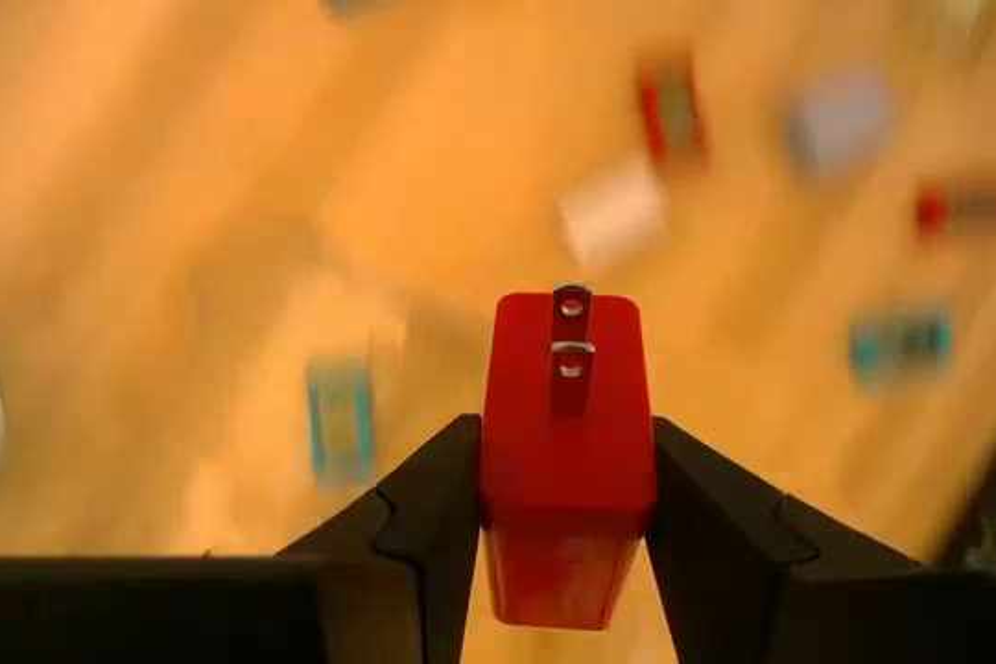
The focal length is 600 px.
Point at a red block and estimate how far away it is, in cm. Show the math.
Pixel: (567, 452)
Opposite edges: (480, 457), (653, 457)
Size in pixels = 653 - 480 = 173 px
True size: about 2.6 cm
Depth = focal length * true size / size in pixels = 600 * 2.6 / 173 = 9.0 cm
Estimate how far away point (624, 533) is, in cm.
9.0
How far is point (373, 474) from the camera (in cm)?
37.1
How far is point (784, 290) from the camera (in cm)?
39.6
